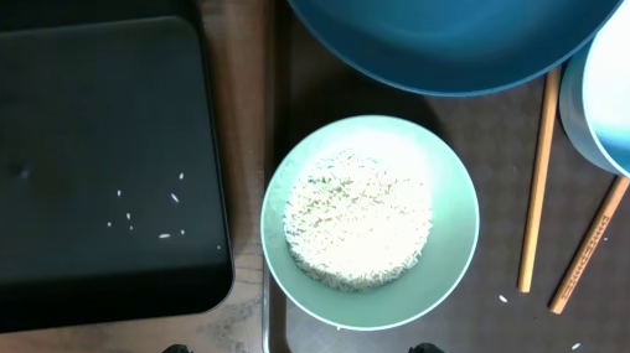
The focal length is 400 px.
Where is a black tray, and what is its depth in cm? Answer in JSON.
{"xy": [626, 316], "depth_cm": 28.2}
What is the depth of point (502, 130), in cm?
25.6
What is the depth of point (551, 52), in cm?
21.2
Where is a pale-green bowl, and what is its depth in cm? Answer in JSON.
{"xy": [378, 309], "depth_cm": 24.6}
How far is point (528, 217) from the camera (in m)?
0.265
